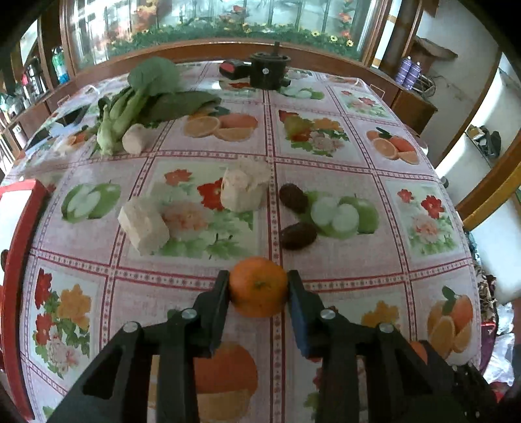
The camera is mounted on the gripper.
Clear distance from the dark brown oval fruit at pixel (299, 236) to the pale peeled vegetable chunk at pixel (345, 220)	3 centimetres
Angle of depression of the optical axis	57°
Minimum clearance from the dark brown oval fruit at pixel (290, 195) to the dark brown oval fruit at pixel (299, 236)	2 centimetres
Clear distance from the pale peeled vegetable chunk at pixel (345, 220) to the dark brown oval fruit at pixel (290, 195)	3 centimetres
